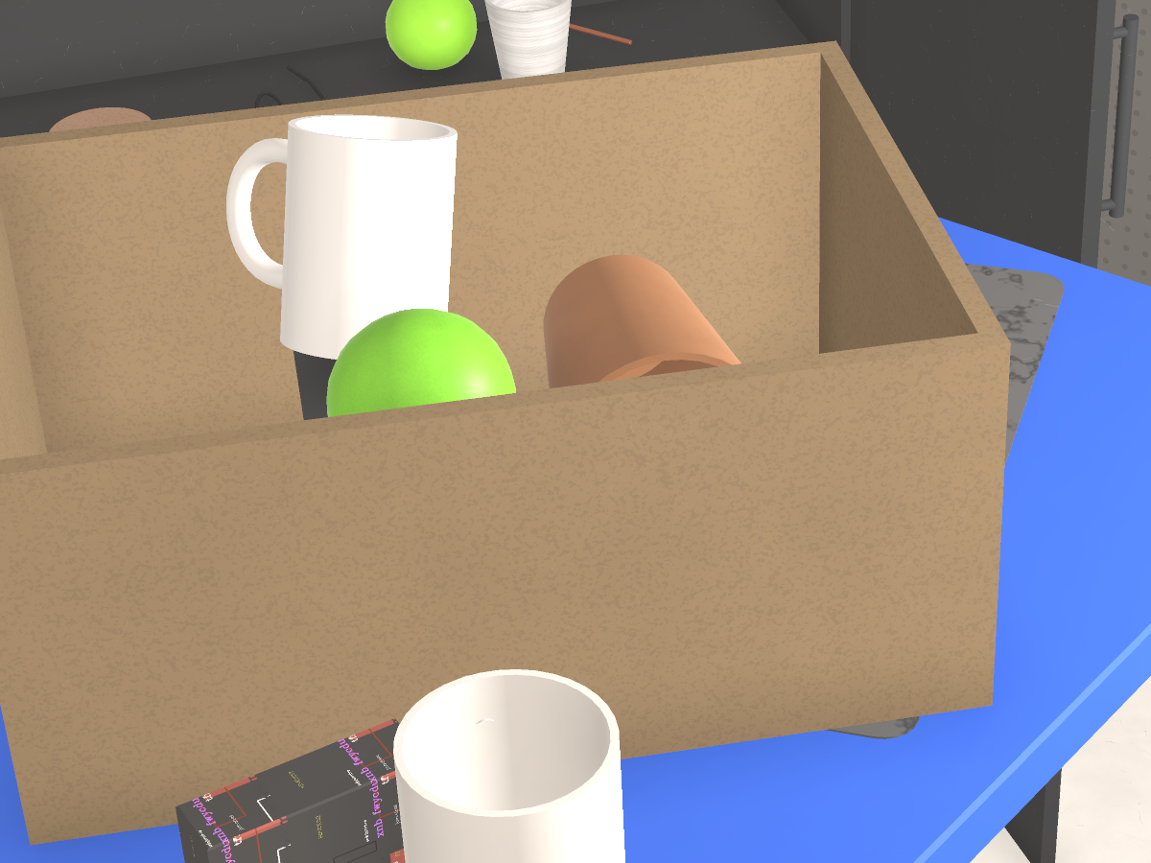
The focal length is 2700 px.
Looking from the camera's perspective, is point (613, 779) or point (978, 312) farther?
point (978, 312)

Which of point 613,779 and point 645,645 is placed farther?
point 645,645

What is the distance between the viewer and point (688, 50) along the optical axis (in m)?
2.363

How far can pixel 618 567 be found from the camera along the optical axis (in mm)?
1006

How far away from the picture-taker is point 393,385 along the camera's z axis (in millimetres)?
989

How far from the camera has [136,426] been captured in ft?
4.043

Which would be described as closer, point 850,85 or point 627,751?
point 627,751

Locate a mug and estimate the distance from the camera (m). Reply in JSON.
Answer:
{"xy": [352, 223], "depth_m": 1.061}

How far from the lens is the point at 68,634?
981 mm

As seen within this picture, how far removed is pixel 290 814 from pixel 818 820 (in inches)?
8.31

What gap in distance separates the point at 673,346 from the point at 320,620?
0.165m

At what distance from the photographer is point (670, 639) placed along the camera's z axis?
1029 millimetres

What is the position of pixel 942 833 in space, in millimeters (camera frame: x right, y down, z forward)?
(138, 151, 1016)

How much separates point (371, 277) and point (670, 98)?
191mm

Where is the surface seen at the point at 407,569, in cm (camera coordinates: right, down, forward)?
(-6.2, 5.1, 99.1)

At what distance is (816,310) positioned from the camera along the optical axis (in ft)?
4.131

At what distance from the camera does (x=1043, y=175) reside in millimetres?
1987

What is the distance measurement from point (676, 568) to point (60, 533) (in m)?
0.227
